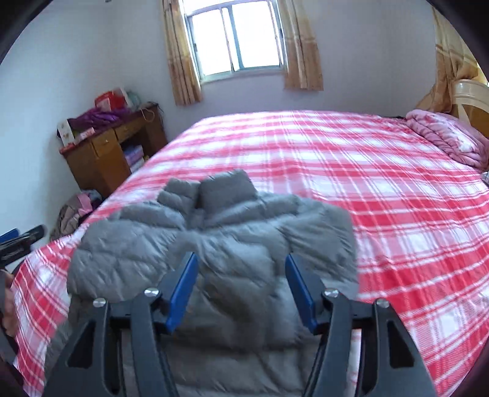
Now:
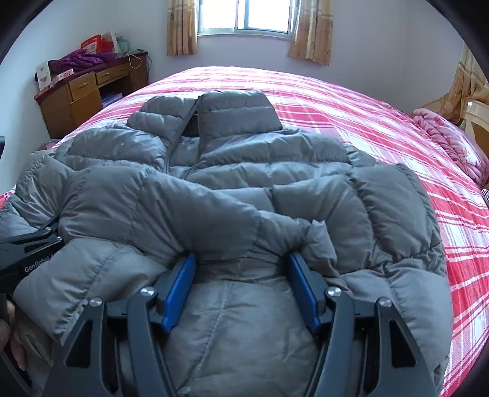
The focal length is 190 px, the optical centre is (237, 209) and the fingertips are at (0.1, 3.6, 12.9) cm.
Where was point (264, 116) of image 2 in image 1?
[241, 190]
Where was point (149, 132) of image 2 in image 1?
[173, 208]
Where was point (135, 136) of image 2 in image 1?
[165, 211]
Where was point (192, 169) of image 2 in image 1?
[200, 231]
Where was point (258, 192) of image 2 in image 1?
[229, 243]
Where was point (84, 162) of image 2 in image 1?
[135, 228]
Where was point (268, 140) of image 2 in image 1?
[239, 209]
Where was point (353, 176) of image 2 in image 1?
[284, 226]
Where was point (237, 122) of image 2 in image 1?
[224, 198]
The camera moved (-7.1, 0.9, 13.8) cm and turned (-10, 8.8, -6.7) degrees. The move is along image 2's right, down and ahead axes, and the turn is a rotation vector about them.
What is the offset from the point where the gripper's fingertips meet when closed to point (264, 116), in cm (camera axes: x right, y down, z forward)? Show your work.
Match in image 1: (241, 190)
Lens distortion: too large to triangulate
Depth by eye ≈ 20.3 cm
Right of the camera ≈ 3.2 cm
Down from the camera ≈ -11.0 cm
Offset = (right, down, depth) − fingertips = (3.2, -11.0, 20.3) − (0.1, 3.6, 12.9) = (3.1, -14.6, 7.4) cm
Between the fingers? no
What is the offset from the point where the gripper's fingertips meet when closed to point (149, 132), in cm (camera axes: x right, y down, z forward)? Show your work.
Match in image 1: (173, 208)
Lens distortion: too large to triangulate
Depth by eye ≈ 18.2 cm
Right of the camera ≈ -9.8 cm
Down from the camera ≈ -8.5 cm
Offset = (right, down, depth) − fingertips = (-9.8, -8.5, 18.2) − (0.1, 3.6, 12.9) = (-9.9, -12.1, 5.3) cm
Between the fingers? no
